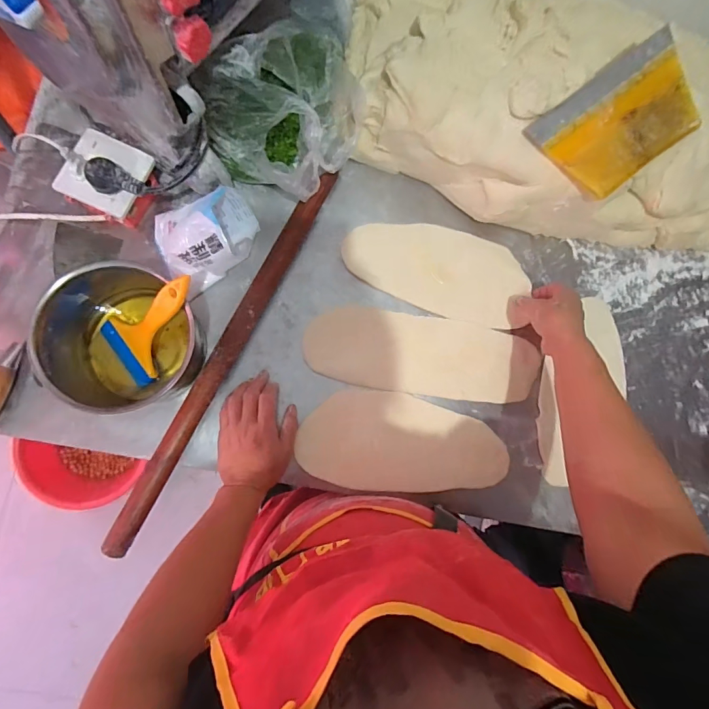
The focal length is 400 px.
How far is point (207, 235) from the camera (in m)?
0.463
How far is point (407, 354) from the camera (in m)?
0.551
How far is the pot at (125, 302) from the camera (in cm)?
46.3
